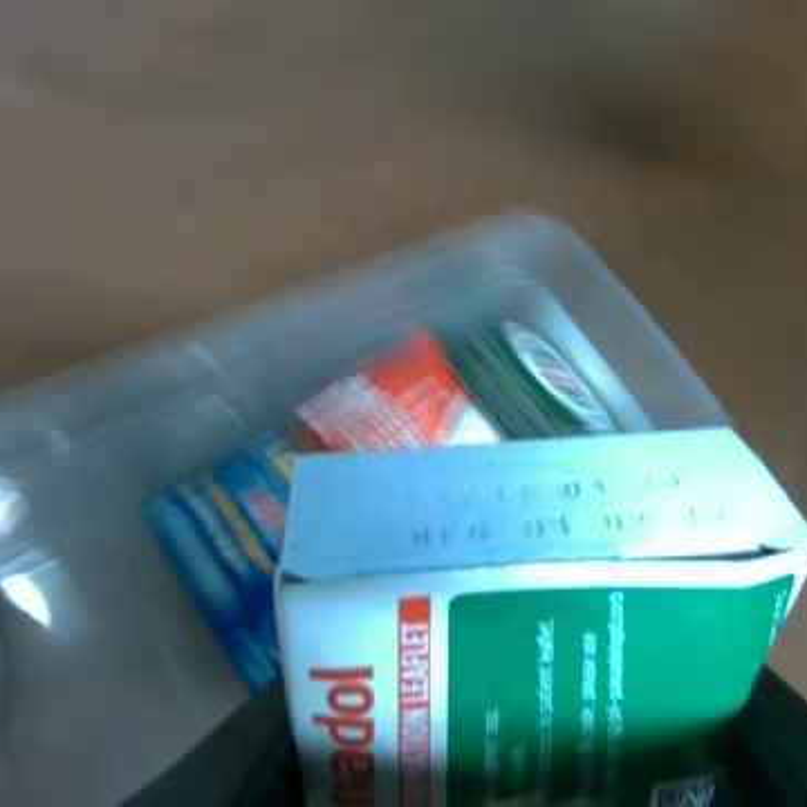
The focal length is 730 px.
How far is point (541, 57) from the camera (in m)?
0.552
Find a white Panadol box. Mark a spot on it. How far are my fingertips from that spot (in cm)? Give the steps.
Where the fingertips would meet: at (498, 662), depth: about 9.5 cm
White Panadol box: at (536, 586), depth: about 6.1 cm
Forward = object depth - fingertip depth = 6.1 - 9.5 = -3.4 cm
Right of the fingertips: about 0.4 cm
Down from the fingertips: about -1.8 cm
Straight-line distance = sqrt(forward^2 + right^2 + down^2) = sqrt((-3.4)^2 + 0.4^2 + (-1.8)^2) = 3.9 cm
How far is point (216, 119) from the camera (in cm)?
44.0
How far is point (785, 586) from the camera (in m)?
0.069
